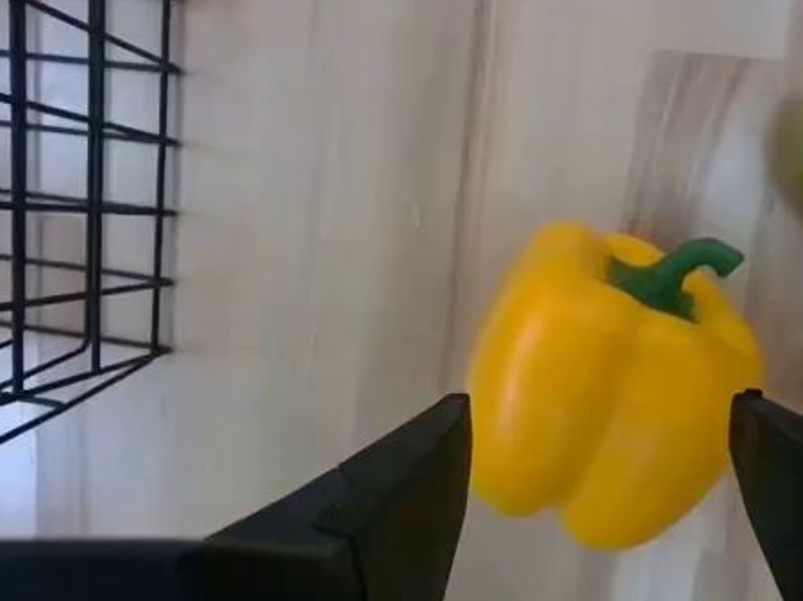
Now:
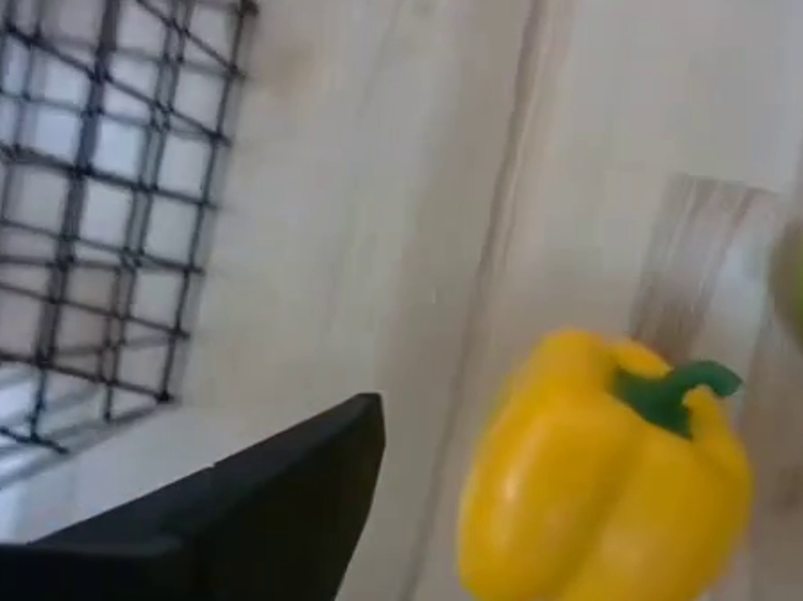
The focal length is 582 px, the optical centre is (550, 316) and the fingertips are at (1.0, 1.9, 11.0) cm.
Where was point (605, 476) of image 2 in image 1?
[608, 368]
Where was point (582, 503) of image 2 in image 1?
[585, 397]
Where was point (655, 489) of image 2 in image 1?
[662, 374]
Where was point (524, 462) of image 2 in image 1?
[522, 362]
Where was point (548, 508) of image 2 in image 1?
[552, 405]
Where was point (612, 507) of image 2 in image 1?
[618, 399]
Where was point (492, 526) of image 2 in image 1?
[497, 428]
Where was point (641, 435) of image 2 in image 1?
[642, 323]
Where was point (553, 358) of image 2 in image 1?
[544, 252]
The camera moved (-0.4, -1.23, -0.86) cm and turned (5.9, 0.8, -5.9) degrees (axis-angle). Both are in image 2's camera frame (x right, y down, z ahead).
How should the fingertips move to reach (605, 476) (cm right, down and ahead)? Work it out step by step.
Match in image 1: (608, 368)
Lens distortion: small
Without the rotation = (608, 368) rotated by (-5.9, -0.8, 5.9) degrees = (592, 434)
Parallax in y = 434 - 476 = -42 px
Pixels from centre = 434 - 316 = 118 px
Depth = (focal length * move down - pixels from centre * move ahead) / parallax = (582 * (-1.23) - 118 * (-0.86)) / (-42) = (-715.86 - (-101.48)) / (-42) = -614.38 / (-42) = 14.6 cm
Right of the camera = (x - centre x) * depth / focal length = (605 - 550) * 14.6 / 582 = 1.4 cm
Down from the camera = (y - centre y) * depth / focal length = (476 - 316) * 14.6 / 582 = 4.0 cm
From the fingertips = (right, down, depth) - fingertips = (1.4, 4.0, 14.6) - (1.0, 1.9, 11.0) = (0.4, 2.1, 3.6) cm
If I closed now, would that point be between the fingertips? no
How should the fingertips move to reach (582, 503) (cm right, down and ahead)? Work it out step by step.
Match in image 1: (585, 397)
Lens distortion: small
Without the rotation = (585, 397) rotated by (-5.9, -0.8, 5.9) degrees = (566, 462)
Parallax in y = 462 - 503 = -41 px
Pixels from centre = 462 - 316 = 146 px
Depth = (focal length * move down - pixels from centre * move ahead) / parallax = (582 * (-1.23) - 146 * (-0.86)) / (-41) = (-715.86 - (-125.56)) / (-41) = -590.3 / (-41) = 14.4 cm
Right of the camera = (x - centre x) * depth / focal length = (582 - 550) * 14.4 / 582 = 0.8 cm
Down from the camera = (y - centre y) * depth / focal length = (503 - 316) * 14.4 / 582 = 4.6 cm
From the fingertips = (right, down, depth) - fingertips = (0.8, 4.6, 14.4) - (1.0, 1.9, 11.0) = (-0.2, 2.7, 3.4) cm
If I closed now, would that point be between the fingertips? no
